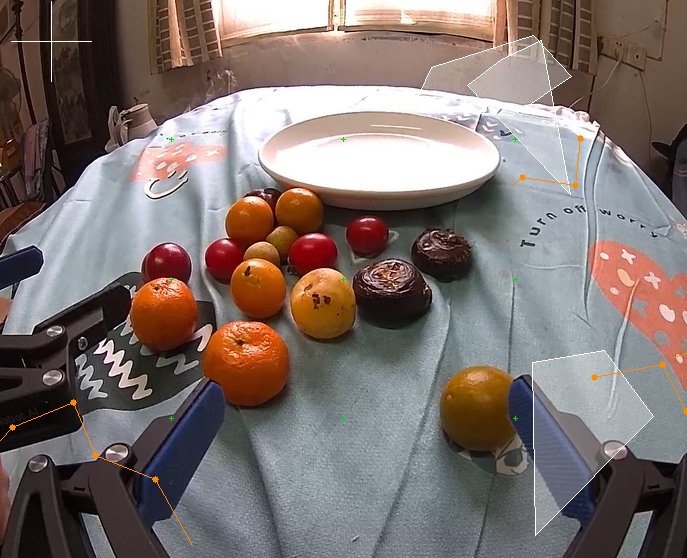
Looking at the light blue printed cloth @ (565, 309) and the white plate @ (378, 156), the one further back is the white plate.
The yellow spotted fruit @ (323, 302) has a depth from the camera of 17.4 cm.
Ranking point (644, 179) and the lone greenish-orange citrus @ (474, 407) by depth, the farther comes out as point (644, 179).
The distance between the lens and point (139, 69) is 116.8 cm.
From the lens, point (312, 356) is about 18.3 cm away.
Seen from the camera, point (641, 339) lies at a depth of 15.2 cm.
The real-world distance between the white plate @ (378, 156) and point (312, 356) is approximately 26.7 cm.
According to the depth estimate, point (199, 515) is 11.3 cm from the camera.
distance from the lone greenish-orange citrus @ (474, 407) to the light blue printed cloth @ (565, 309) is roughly 11.1 cm
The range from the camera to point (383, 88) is 66.0 cm.
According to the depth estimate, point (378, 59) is 99.6 cm from the camera.
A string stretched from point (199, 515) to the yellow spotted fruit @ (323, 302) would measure 12.3 cm.
